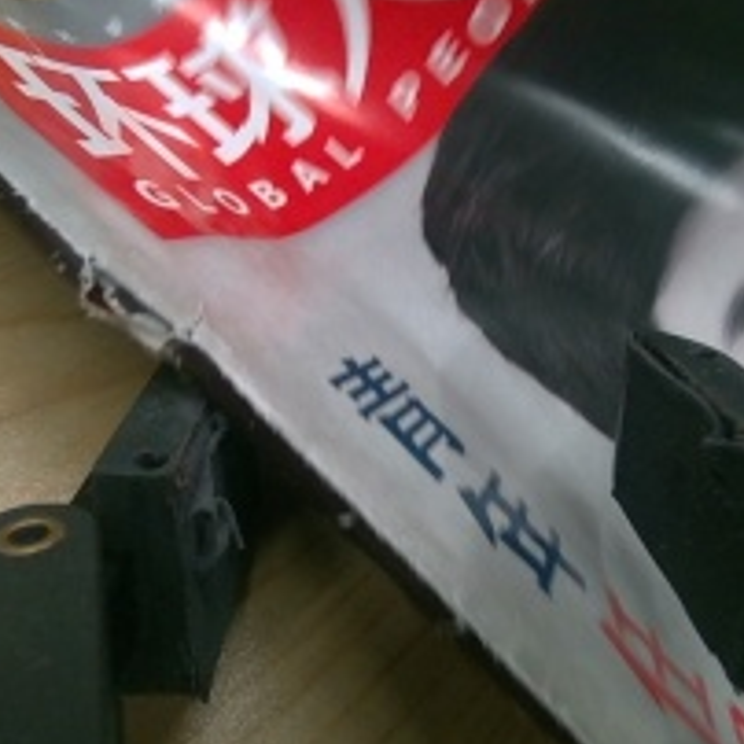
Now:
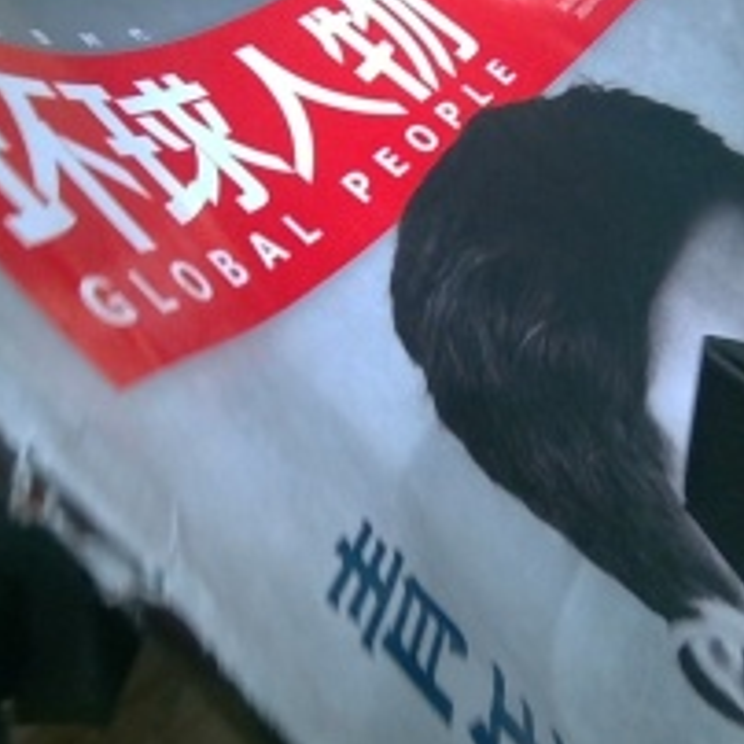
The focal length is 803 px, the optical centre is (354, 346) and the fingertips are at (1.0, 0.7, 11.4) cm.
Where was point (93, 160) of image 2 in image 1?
[151, 122]
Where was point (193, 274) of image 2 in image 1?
[233, 198]
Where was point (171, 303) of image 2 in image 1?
[211, 208]
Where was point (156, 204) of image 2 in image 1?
[205, 151]
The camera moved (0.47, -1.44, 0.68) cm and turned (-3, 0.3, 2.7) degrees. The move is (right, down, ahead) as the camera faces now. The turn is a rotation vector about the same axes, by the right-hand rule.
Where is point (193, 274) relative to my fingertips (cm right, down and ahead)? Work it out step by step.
Match in image 1: (233, 198)
Lens distortion: small
Corrected for the turn = (233, 198) rotated by (3, -0.3, -2.7) degrees = (219, 160)
Shift in y = 160 − 274 = -114 px
Pixels from centre = 160 − 346 = -186 px
Depth = (focal length × move down − pixels from centre × move ahead) / shift = (803 × (-1.44) − (-186) × 0.68) / (-114) = (-1156.32 − (-126.48)) / (-114) = -1029.84 / (-114) = 9.0 cm
Right of the camera = (x − centre x) × depth / focal length = (193 − 354) × 9.0 / 803 = -1.8 cm
Down from the camera = (y − centre y) × depth / focal length = (274 − 346) × 9.0 / 803 = -0.8 cm
From the fingertips = (right, down, depth) − fingertips = (-1.8, -0.8, 9.0) − (1.0, 0.7, 11.4) = (-2.8, -1.5, -2.4) cm
If I closed now, would that point be between the fingertips? no
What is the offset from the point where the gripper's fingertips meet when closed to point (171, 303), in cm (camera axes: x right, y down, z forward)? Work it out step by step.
Match in image 1: (211, 208)
Lens distortion: small
Corrected for the turn = (211, 208) rotated by (3, -0.3, -2.7) degrees = (198, 171)
Shift in y = 171 − 303 = -132 px
Pixels from centre = 171 − 346 = -175 px
Depth = (focal length × move down − pixels from centre × move ahead) / shift = (803 × (-1.44) − (-175) × 0.68) / (-132) = (-1156.32 − (-119)) / (-132) = -1037.32 / (-132) = 7.9 cm
Right of the camera = (x − centre x) × depth / focal length = (171 − 354) × 7.9 / 803 = -1.8 cm
Down from the camera = (y − centre y) × depth / focal length = (303 − 346) × 7.9 / 803 = -0.4 cm
From the fingertips = (right, down, depth) − fingertips = (-1.8, -0.4, 7.9) − (1.0, 0.7, 11.4) = (-2.8, -1.1, -3.5) cm
If I closed now, would that point be between the fingertips? no
